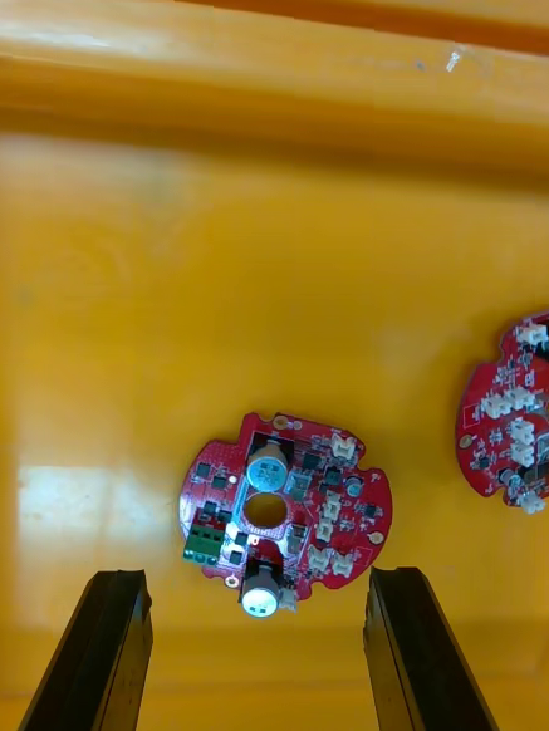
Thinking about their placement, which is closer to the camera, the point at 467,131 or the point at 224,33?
the point at 224,33

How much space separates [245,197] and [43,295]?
0.082 meters

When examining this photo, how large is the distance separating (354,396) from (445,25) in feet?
0.441

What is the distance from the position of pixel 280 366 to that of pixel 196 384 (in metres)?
0.035

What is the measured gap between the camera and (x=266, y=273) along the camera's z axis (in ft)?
0.607

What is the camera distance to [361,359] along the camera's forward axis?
0.203 metres

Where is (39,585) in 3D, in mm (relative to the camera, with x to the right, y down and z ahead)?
(-108, 101, 225)

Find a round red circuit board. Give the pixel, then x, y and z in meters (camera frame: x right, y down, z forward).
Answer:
(285,504), at (0.005, 0.060, 0.217)

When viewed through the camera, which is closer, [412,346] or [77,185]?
[77,185]

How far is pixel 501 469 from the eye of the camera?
216mm

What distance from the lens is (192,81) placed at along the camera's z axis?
4.12 inches

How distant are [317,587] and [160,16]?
9.33 inches

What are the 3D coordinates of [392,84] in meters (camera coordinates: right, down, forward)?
(0.026, -0.063, 0.108)

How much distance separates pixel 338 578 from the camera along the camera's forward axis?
22.5 cm

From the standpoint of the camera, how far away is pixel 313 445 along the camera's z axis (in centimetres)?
20.5

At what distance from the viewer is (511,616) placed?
27.2 cm

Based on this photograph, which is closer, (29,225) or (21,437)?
(29,225)

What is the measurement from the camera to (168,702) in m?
0.254
